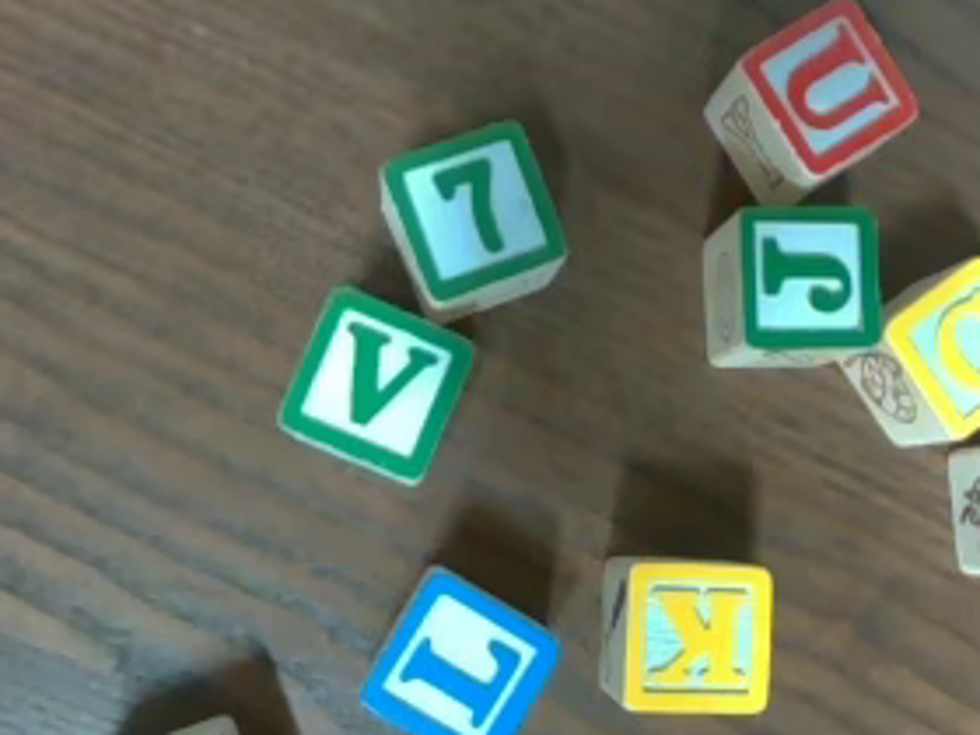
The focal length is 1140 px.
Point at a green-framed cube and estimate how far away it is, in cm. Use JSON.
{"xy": [470, 215], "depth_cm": 22.4}
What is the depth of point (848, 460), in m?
0.27
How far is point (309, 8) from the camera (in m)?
0.25
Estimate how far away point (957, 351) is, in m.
0.24
